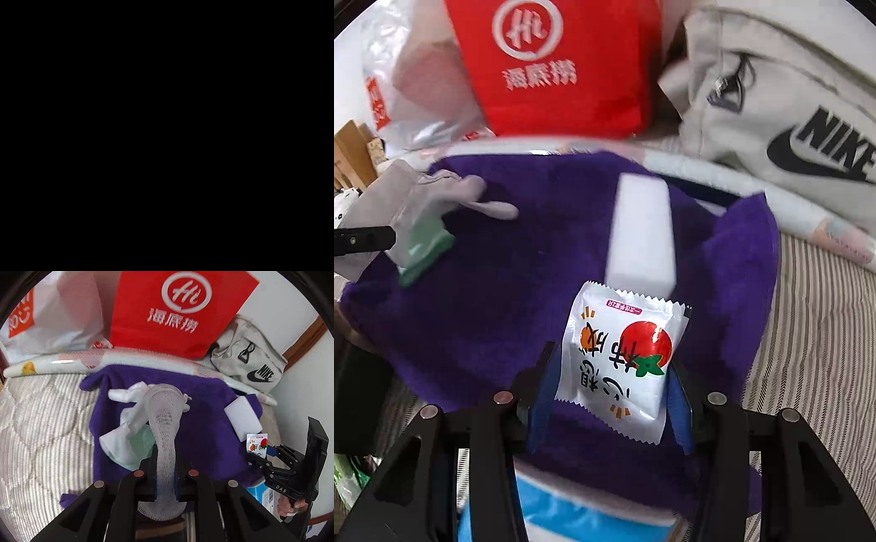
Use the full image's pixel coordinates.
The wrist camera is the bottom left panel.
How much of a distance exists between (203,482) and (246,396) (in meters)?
0.297

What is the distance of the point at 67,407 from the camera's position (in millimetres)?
155

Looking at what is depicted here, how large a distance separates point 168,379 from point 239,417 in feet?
0.518

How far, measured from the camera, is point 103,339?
210mm

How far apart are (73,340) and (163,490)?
0.245 m

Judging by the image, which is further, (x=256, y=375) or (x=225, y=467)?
(x=256, y=375)

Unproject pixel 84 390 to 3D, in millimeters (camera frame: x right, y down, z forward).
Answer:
(-129, -40, 175)

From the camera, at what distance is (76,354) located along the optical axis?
0.155 m

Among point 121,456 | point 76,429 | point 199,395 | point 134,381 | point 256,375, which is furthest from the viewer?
point 256,375

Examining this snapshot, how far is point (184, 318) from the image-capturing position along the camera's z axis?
18.6cm

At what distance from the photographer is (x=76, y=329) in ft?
0.440

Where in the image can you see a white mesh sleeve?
(165, 421)

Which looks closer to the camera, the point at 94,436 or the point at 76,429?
the point at 94,436

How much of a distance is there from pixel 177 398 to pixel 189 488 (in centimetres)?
7.6

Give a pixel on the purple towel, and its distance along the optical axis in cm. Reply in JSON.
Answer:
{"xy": [208, 433], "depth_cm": 22.0}

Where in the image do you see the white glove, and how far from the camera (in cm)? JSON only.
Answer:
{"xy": [125, 436], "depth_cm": 12.9}

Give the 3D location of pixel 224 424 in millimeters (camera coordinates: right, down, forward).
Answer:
(119, 18, 239)

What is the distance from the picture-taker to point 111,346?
22.6 centimetres

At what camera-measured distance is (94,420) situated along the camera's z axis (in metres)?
0.135

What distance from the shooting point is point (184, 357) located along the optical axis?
28.1cm
